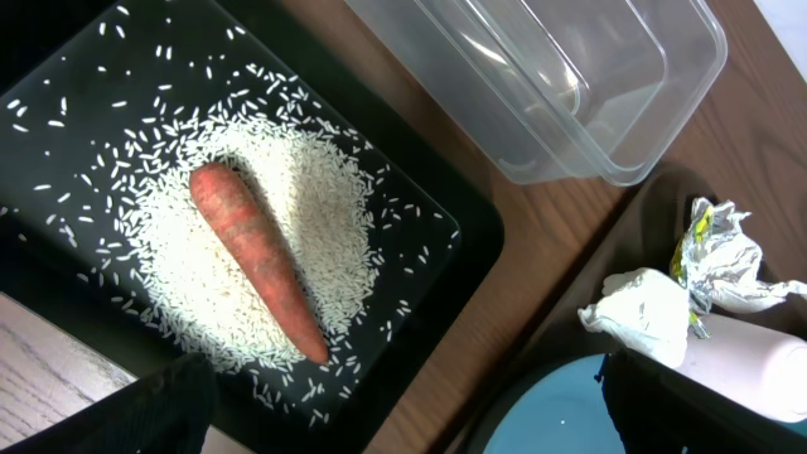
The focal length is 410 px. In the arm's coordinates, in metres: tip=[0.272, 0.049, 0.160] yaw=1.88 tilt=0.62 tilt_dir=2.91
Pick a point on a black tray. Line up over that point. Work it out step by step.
Black tray: pixel (40, 264)
Going straight down, the gripper lands at: (310, 298)
Error right in the picture ≈ -0.136 m
Error up in the picture ≈ 0.020 m
Picture right, in the arm's axes = (cos(yaw), sin(yaw)) = (cos(1.88), sin(1.88)) = (-0.304, 0.953)
Picture up, in the arm's axes = (-sin(yaw), cos(yaw)) = (-0.953, -0.304)
Move = error right * picture right + error up * picture up = -0.136 * (-0.304, 0.953) + 0.020 * (-0.953, -0.304) = (0.022, -0.136) m
Goal = tip + move = (0.272, 0.049) + (0.022, -0.136) = (0.294, -0.087) m
Length of the move = sqrt(0.022^2 + (-0.136)^2) = 0.138 m
Lined up already (within 0.02 m)? 0.138 >= 0.02, so no
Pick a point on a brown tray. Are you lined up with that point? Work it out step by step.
Brown tray: pixel (639, 241)
Going straight down, the gripper lands at: (310, 298)
Error right in the picture ≈ 0.268 m
Error up in the picture ≈ 0.039 m
Picture right, in the arm's axes = (cos(yaw), sin(yaw)) = (cos(1.88), sin(1.88)) = (-0.304, 0.953)
Picture up, in the arm's axes = (-sin(yaw), cos(yaw)) = (-0.953, -0.304)
Move = error right * picture right + error up * picture up = 0.268 * (-0.304, 0.953) + 0.039 * (-0.953, -0.304) = (-0.119, 0.244) m
Goal = tip + move = (0.272, 0.049) + (-0.119, 0.244) = (0.153, 0.293) m
Length of the move = sqrt((-0.119)^2 + 0.244^2) = 0.271 m
Lined up (within 0.02 m)? 0.271 >= 0.02, so no
